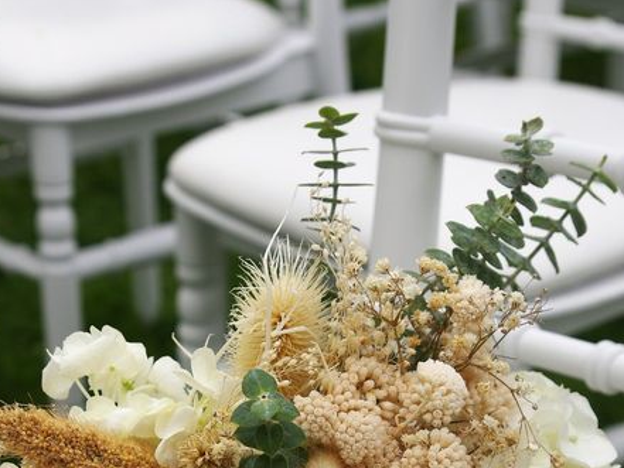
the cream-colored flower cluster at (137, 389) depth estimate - 40 inches.
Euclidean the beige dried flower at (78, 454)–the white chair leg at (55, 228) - 48 inches.
